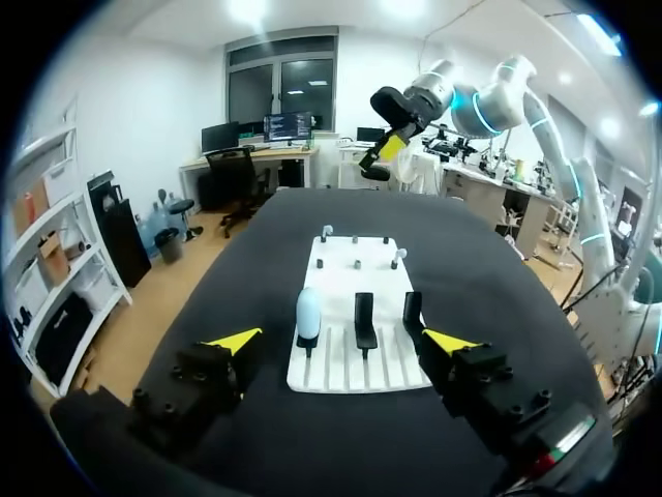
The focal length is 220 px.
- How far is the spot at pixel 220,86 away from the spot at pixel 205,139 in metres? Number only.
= 1.02
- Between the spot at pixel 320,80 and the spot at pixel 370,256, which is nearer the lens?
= spot at pixel 370,256
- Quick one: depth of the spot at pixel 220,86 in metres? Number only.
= 2.07
